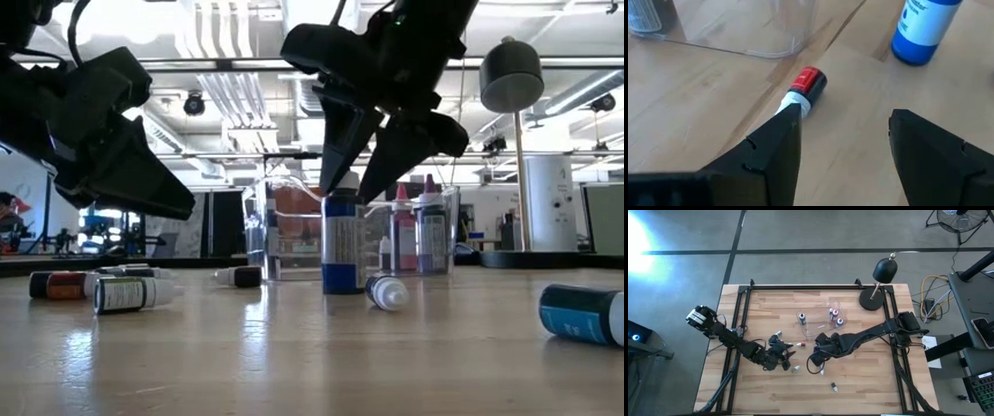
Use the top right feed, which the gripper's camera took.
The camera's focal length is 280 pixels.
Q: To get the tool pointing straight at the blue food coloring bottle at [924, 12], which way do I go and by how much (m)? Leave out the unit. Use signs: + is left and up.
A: [-0.057, 0.026]
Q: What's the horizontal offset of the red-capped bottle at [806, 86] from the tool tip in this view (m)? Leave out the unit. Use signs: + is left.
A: 0.021
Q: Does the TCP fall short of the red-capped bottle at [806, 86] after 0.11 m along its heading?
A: No
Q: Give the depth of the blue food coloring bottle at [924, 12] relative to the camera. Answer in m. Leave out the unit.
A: 0.187
